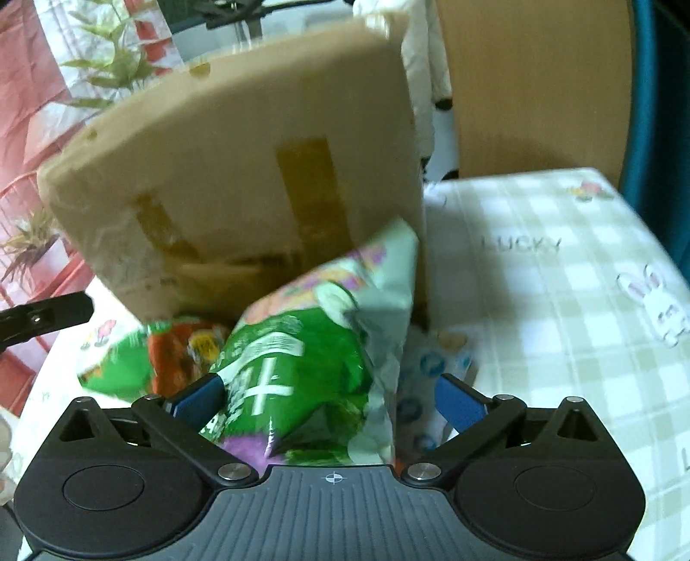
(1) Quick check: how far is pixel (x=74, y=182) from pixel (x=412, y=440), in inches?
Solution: 12.1
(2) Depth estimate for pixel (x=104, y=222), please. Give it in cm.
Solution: 19.5
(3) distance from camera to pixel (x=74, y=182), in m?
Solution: 0.164
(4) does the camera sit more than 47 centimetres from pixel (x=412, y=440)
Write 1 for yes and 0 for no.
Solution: 0
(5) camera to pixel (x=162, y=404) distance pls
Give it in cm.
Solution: 8.7
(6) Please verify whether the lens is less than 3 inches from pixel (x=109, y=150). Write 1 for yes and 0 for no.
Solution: 0
